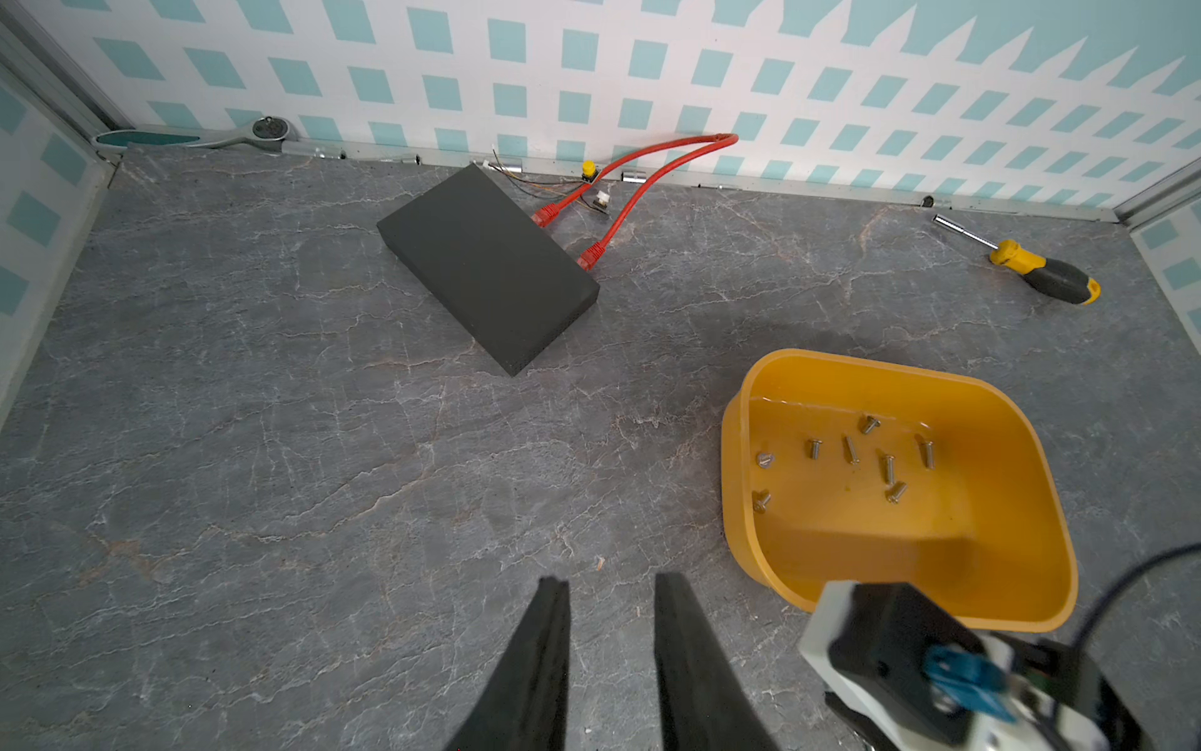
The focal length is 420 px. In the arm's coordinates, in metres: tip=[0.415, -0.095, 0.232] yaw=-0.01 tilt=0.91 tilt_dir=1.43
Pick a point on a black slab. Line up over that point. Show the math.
Black slab: at (488, 268)
Where the gripper would land: (554, 579)
Offset right in the image ≈ -0.065 m
Offset up in the image ≈ 0.211 m
Image right, in the arm's axes = (cos(yaw), sin(yaw)) = (cos(-0.01), sin(-0.01)) = (1.000, -0.010)
Image up, in the arm's axes = (-sin(yaw), cos(yaw)) = (0.010, 1.000)
Move = offset right × image right + offset up × image up = -0.065 × (1.000, -0.010) + 0.211 × (0.010, 1.000) = (-0.063, 0.212) m
Goal = tip + move = (0.415, -0.095) + (-0.063, 0.212) = (0.352, 0.117) m
Length of the move = √((-0.063)² + 0.212²) = 0.221 m
Already lined up (within 0.02 m)? 0.221 ≥ 0.02, so no
